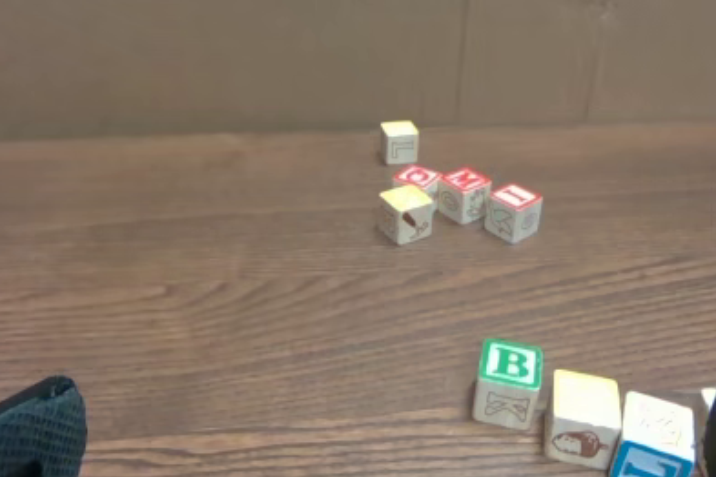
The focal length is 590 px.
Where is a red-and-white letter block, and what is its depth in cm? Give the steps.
Position in the image: (516, 202)
Endpoints: (488, 204), (538, 224)
Apparent size = sqrt((538 - 488)^2 + (224 - 204)^2) = 54 px
Physical size: about 4.0 cm
Depth = focal length * physical size / apparent size = 590 * 4.0 / 54 = 43.7 cm
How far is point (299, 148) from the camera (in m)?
0.571
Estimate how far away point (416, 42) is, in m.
0.587
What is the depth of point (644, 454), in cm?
25.3
